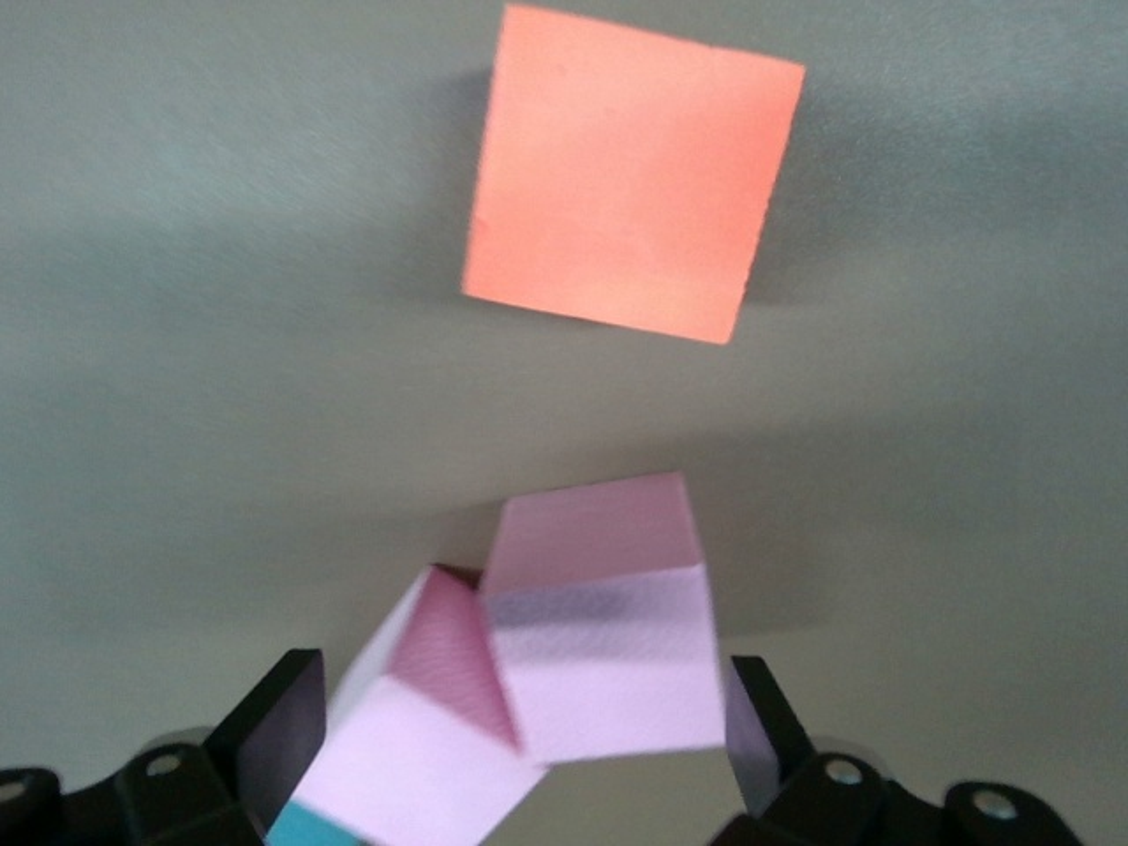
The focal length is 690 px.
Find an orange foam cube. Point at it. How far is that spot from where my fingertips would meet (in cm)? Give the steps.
Where the fingertips would meet: pixel (526, 688), depth ≈ 16.4 cm
Orange foam cube: pixel (630, 175), depth ≈ 14.5 cm
Forward = object depth - fingertip depth = 14.5 - 16.4 = -1.9 cm
Right of the fingertips ≈ 2.3 cm
Down from the fingertips ≈ -11.6 cm
Straight-line distance = √(forward² + right² + down²) = √((-1.9)² + 2.3² + (-11.6)²) = 12.0 cm
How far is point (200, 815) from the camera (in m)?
0.088
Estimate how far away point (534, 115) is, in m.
0.141
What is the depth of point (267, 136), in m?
0.200
